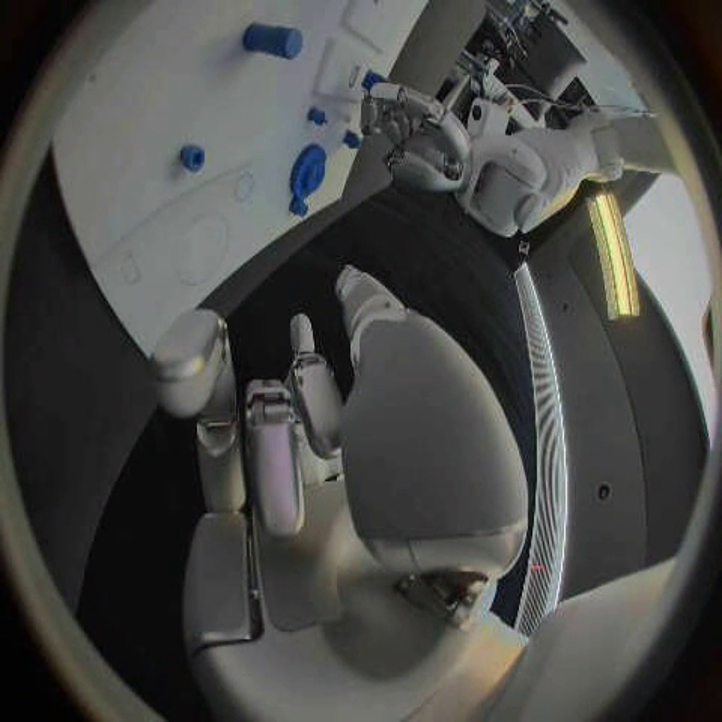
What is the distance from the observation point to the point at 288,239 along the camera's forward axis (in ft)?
1.00

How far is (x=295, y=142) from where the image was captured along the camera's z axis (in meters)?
0.17

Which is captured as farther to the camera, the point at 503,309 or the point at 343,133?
the point at 503,309

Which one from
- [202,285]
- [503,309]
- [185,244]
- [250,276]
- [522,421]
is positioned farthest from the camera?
[503,309]

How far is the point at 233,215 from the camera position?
160 millimetres

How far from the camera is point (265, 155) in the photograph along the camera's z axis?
0.475ft

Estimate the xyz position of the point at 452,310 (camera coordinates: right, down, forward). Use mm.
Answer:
(571, -237, 1101)

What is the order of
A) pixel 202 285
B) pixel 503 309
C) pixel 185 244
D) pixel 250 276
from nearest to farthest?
pixel 185 244 < pixel 202 285 < pixel 250 276 < pixel 503 309

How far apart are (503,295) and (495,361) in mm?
962

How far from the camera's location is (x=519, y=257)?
2.15 metres

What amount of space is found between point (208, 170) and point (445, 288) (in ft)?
4.24

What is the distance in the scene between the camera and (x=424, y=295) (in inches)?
40.84

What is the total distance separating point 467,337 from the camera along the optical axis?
1068 mm

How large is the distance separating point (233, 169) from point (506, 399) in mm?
1416

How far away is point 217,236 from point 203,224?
0.03 m

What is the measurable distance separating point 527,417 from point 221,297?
1.67 m

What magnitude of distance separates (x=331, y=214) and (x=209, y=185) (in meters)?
0.33

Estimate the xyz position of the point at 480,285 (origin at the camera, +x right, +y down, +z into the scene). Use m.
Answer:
(1.057, -0.512, 1.471)

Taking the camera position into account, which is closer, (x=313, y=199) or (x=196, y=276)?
(x=196, y=276)

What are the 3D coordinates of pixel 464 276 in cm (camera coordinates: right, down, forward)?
(84.2, -52.6, 138.2)

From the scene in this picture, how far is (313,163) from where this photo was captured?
0.20 metres

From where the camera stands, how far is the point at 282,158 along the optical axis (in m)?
0.17

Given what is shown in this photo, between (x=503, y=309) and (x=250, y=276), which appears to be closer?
(x=250, y=276)
